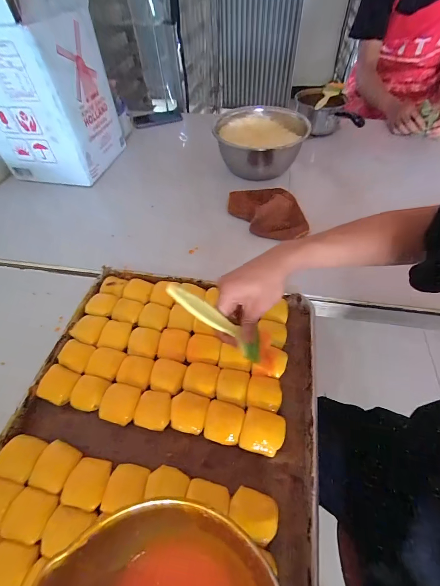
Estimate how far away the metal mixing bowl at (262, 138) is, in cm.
77.7
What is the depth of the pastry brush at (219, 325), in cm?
33.0
